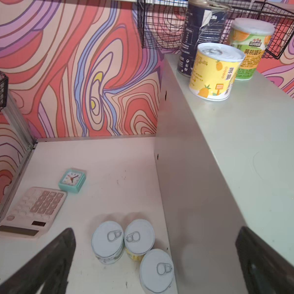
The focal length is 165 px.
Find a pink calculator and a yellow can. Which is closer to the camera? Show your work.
Pink calculator: at (30, 211), depth ≈ 45.0 cm
Yellow can: at (215, 71), depth ≈ 24.9 cm
Comparison: 24.9 < 45.0
Closer: yellow can
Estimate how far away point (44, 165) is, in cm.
58.2
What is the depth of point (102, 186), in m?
0.545
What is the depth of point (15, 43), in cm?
47.4
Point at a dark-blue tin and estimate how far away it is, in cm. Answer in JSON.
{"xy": [201, 33], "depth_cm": 27.6}
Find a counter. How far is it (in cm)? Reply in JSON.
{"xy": [275, 166], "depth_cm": 19.1}
